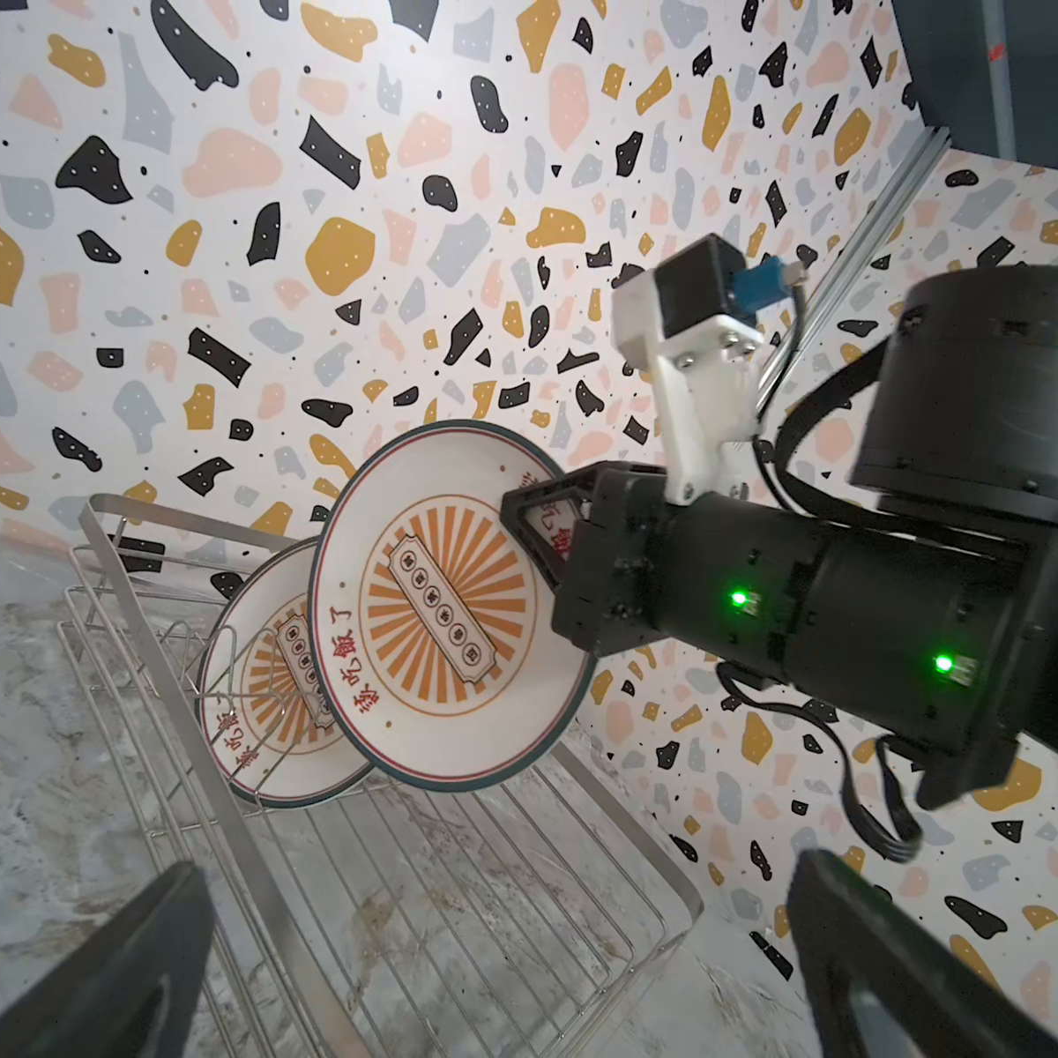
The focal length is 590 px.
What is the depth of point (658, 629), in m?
0.238
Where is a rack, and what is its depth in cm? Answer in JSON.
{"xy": [488, 880], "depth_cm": 48.6}
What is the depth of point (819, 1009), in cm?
8.6
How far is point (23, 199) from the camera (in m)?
0.412
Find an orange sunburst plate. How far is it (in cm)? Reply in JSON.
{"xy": [441, 605], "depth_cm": 32.4}
